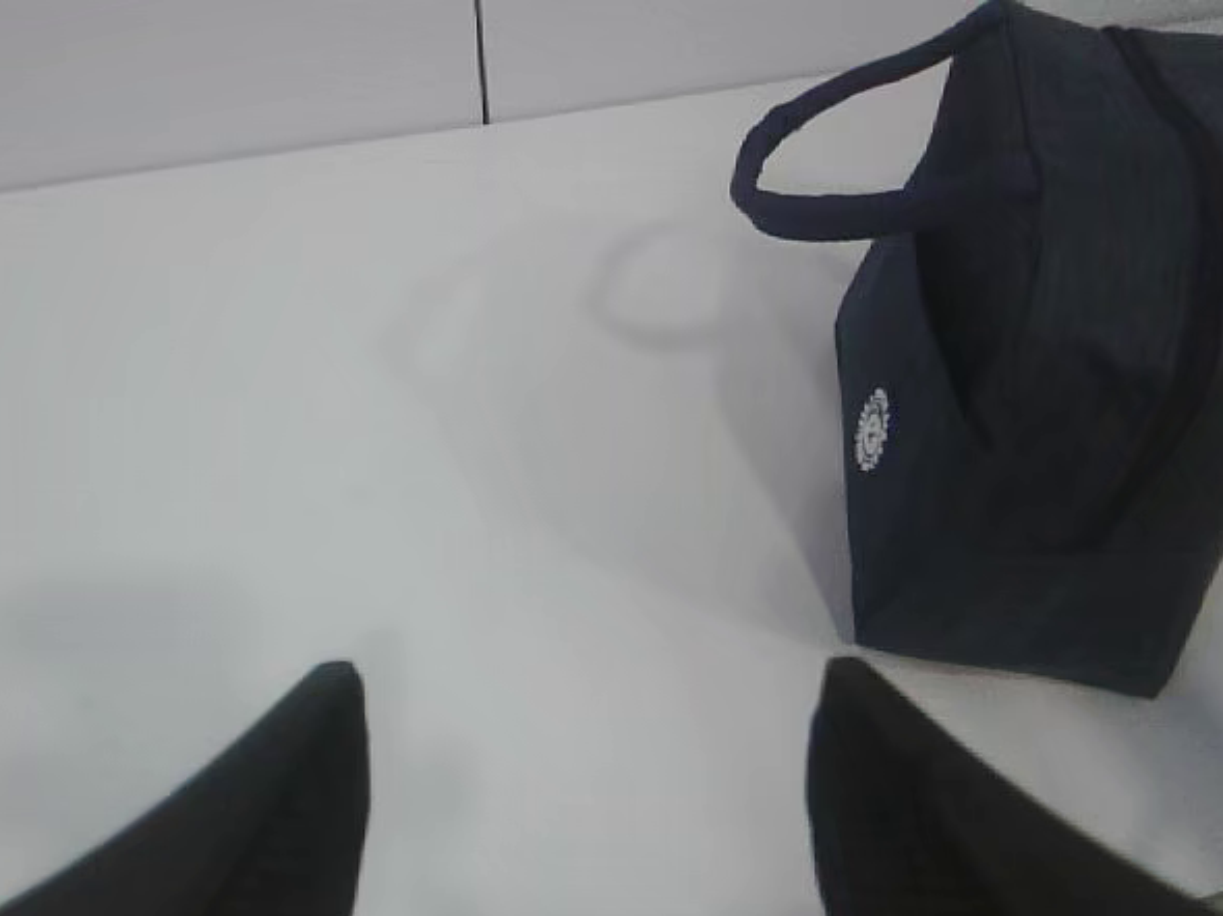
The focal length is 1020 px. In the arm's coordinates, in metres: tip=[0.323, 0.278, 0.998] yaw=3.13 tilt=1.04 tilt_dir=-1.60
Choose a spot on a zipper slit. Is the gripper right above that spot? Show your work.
Zipper slit: pixel (1201, 336)
Going straight down, the gripper lands: below the image
Error right in the image ~ 0.149 m
Error up in the image ~ 0.126 m
Image right, in the arm's axes = (cos(yaw), sin(yaw)) = (cos(3.13), sin(3.13)) = (-1.000, 0.012)
Image up, in the arm's axes = (-sin(yaw), cos(yaw)) = (-0.012, -1.000)
Move = error right * image right + error up * image up = 0.149 * (-1.000, 0.012) + 0.126 * (-0.012, -1.000) = (-0.151, -0.124) m
Goal = tip + move = (0.323, 0.278) + (-0.151, -0.124) = (0.172, 0.154) m
Length of the move = sqrt((-0.151)**2 + (-0.124)**2) = 0.195 m
Lined up (within 0.02 m)? 0.195 >= 0.02, so no
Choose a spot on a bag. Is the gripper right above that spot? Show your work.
Bag: pixel (1035, 382)
Going straight down, the gripper lands: below the image
Error right in the image ~ 0.118 m
Error up in the image ~ 0.131 m
Image right, in the arm's axes = (cos(yaw), sin(yaw)) = (cos(3.13), sin(3.13)) = (-1.000, 0.012)
Image up, in the arm's axes = (-sin(yaw), cos(yaw)) = (-0.012, -1.000)
Move = error right * image right + error up * image up = 0.118 * (-1.000, 0.012) + 0.131 * (-0.012, -1.000) = (-0.120, -0.130) m
Goal = tip + move = (0.323, 0.278) + (-0.120, -0.130) = (0.203, 0.148) m
Length of the move = sqrt((-0.120)**2 + (-0.130)**2) = 0.177 m
Lined up (within 0.02 m)? 0.177 >= 0.02, so no
